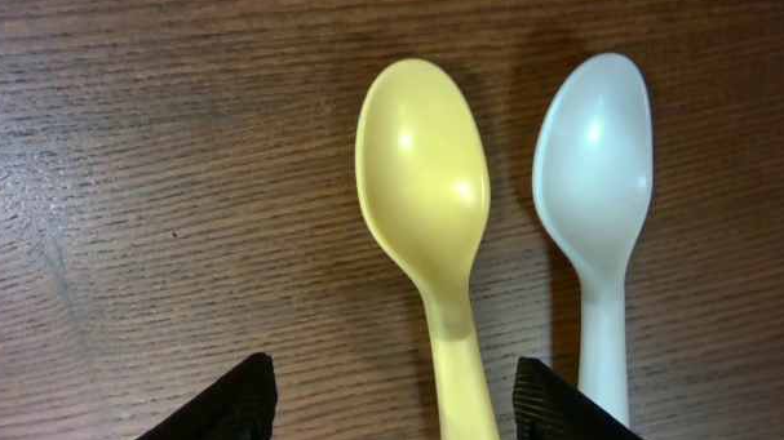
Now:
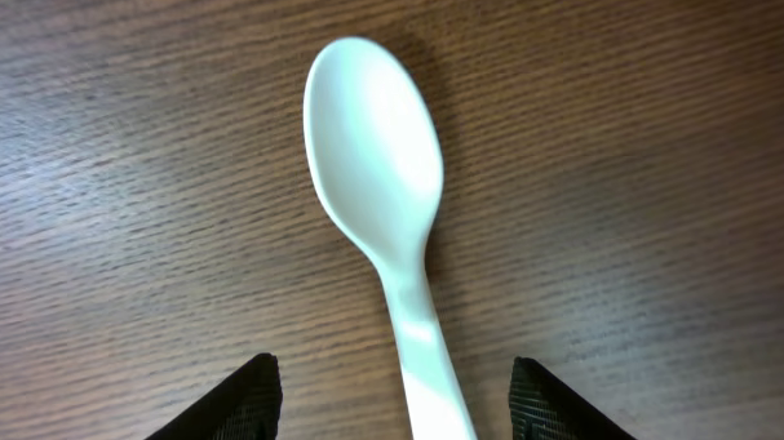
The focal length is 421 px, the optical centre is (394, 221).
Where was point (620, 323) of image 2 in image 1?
[761, 344]
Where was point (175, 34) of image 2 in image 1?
[411, 28]
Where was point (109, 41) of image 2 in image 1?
[342, 26]
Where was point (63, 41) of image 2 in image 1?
[294, 21]
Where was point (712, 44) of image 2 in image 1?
out of view
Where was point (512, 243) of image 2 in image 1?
[682, 262]
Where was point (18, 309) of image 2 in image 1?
[170, 302]
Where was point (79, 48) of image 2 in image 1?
[309, 29]
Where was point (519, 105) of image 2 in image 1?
[710, 134]
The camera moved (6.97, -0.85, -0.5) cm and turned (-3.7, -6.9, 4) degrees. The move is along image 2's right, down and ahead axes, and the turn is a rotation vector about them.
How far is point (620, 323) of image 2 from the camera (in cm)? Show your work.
Same point in image 1: (761, 344)
Lens distortion: small
With the camera's turn undone = (761, 344) rotated by (3.7, 6.9, -4) degrees = (862, 298)
Parallax in x = 862 − 620 = 242 px
Pixels from centre = 862 − 394 = 468 px
Depth = (focal length × move right − pixels from centre × move ahead) ÷ parallax = (421 × 6.97 − 468 × (-0.5)) ÷ 242 = (2934.37 − (-234)) ÷ 242 = 3168.37 ÷ 242 = 13.1 cm
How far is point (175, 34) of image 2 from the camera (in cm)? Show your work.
Same point in image 1: (411, 28)
Lens distortion: small
With the camera's turn undone = (411, 28) rotated by (3.7, 6.9, -4) degrees = (448, -11)
Parallax in x = 448 − 175 = 273 px
Pixels from centre = 448 − 394 = 54 px
Depth = (focal length × move right − pixels from centre × move ahead) ÷ parallax = (421 × 6.97 − 54 × (-0.5)) ÷ 273 = (2934.37 − (-27)) ÷ 273 = 2961.37 ÷ 273 = 10.8 cm
